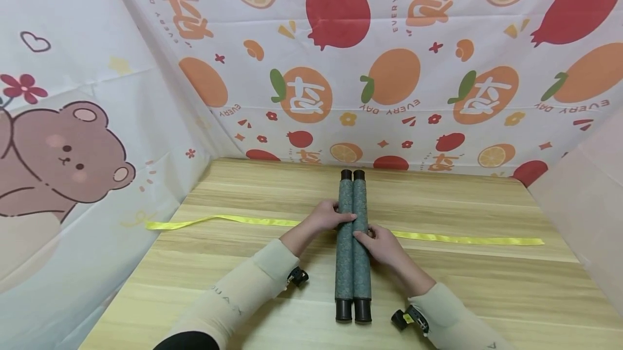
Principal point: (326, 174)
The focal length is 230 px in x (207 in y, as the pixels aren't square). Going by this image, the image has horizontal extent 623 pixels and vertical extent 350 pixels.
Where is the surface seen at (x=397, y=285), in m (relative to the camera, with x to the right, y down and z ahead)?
(0.147, 0.254, 0.472)

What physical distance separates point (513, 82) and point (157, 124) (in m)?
0.781

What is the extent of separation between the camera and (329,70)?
1.597ft

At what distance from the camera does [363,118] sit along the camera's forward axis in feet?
1.919

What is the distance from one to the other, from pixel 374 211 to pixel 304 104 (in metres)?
0.359

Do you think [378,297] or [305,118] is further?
[305,118]

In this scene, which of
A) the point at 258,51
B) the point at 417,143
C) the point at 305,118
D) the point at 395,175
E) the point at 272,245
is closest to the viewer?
the point at 272,245

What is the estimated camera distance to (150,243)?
0.528m

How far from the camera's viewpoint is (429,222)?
0.604 m

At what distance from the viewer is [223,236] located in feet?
1.830

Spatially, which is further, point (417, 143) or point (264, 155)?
point (264, 155)

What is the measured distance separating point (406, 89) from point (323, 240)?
1.415ft

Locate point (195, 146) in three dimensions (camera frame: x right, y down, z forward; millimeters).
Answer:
(-348, -81, 614)

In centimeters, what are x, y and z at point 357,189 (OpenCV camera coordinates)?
(8.0, 4.3, 58.4)

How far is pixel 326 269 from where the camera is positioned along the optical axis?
1.685 feet

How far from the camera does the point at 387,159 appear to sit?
0.717m

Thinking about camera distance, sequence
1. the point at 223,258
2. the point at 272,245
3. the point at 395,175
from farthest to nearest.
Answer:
the point at 395,175
the point at 223,258
the point at 272,245

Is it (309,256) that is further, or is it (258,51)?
(309,256)

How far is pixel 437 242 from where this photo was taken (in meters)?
0.569

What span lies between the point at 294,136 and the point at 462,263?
547 mm

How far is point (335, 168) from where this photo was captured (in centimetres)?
74.8

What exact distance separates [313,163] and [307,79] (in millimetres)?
317

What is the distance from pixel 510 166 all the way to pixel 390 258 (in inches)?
21.67
